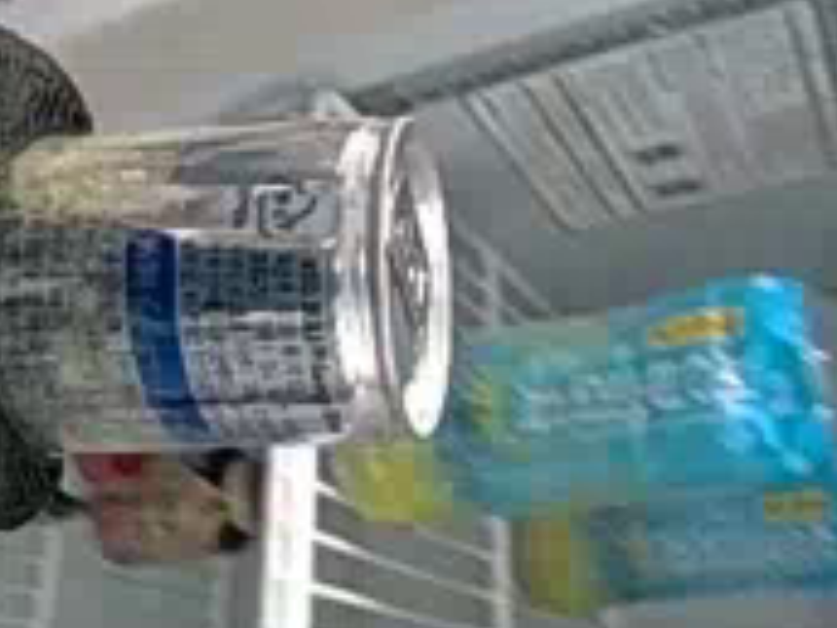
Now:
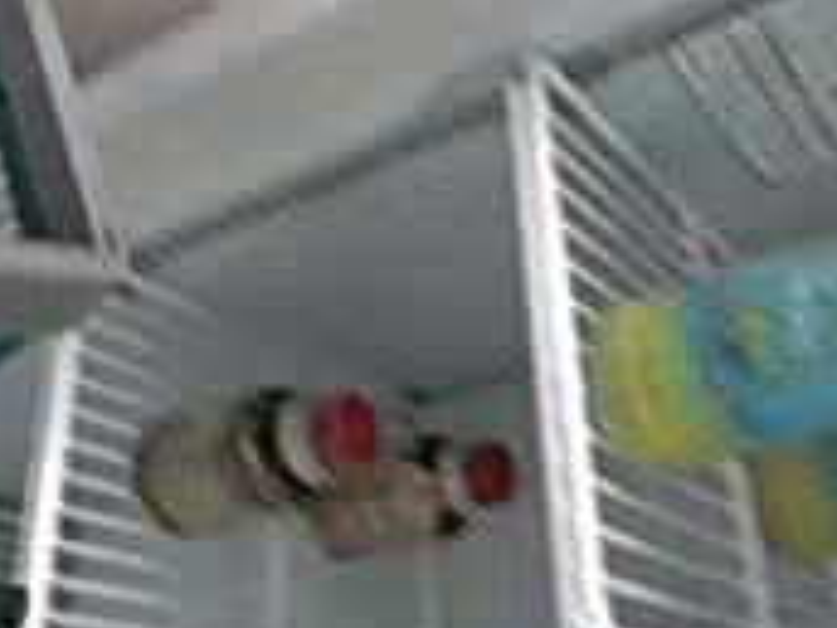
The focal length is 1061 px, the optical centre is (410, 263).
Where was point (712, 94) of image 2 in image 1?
[513, 142]
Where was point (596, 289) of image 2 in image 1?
hidden
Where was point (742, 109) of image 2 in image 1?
[543, 160]
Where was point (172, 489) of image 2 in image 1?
out of view
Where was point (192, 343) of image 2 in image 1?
out of view
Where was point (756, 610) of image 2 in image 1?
out of view
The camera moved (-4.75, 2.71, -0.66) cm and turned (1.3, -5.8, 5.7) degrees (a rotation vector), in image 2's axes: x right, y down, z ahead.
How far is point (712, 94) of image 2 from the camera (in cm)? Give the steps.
Same point in image 1: (513, 142)
Lens distortion: small
With the camera's turn undone = (513, 142) rotated by (-1.3, 5.8, -5.7) degrees = (611, 150)
Disparity in x = 611 - 712 = -101 px
Pixels from centre = 611 - 410 = 201 px
Depth = (focal length * move right - pixels from centre * move ahead) / disparity = (1061 * (-4.75) - 201 * (-0.66)) / (-101) = (-5039.75 - (-132.66)) / (-101) = -4907.09 / (-101) = 48.6 cm
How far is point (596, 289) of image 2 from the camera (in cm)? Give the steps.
Same point in image 1: hidden, so can't triangulate
Depth by eye ~ 42.8 cm
